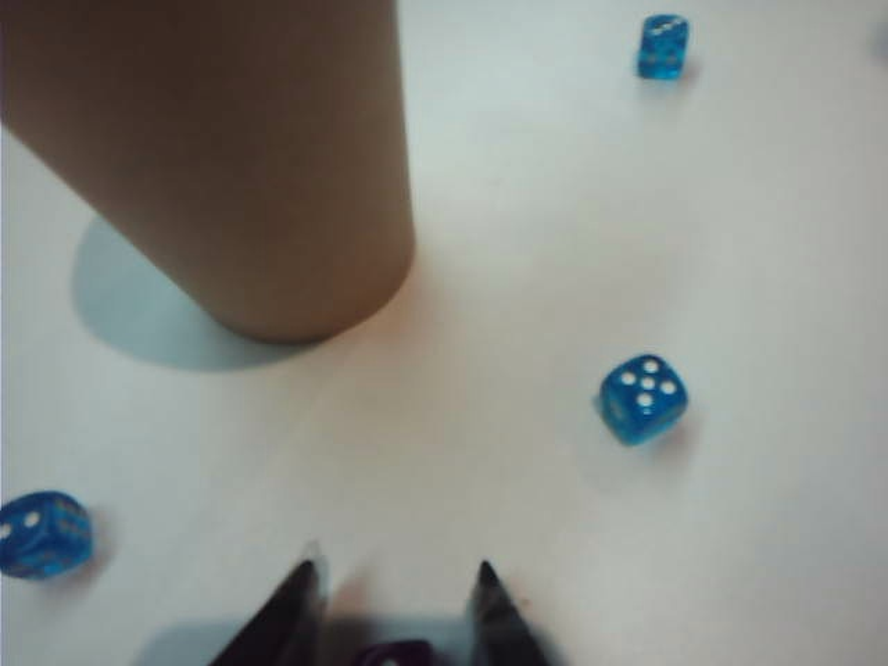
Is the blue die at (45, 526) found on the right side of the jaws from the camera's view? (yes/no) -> no
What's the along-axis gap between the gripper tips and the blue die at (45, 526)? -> 1.3 cm
